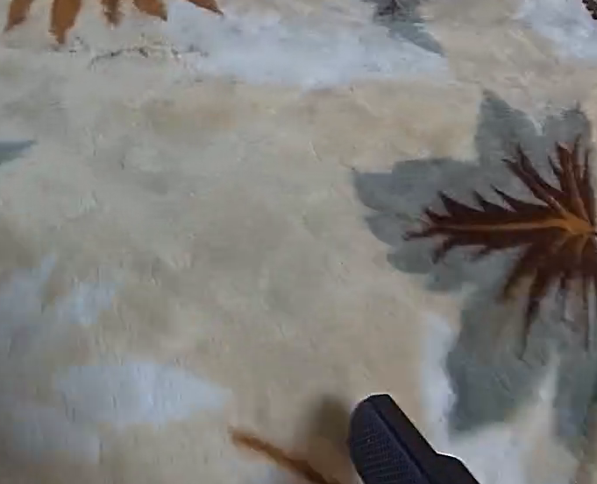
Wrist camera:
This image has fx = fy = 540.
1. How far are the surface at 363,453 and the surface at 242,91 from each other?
11.4cm
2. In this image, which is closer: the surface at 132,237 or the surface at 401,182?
the surface at 132,237
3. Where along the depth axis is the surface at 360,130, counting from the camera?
18.0cm
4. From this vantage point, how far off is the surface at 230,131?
15.7cm
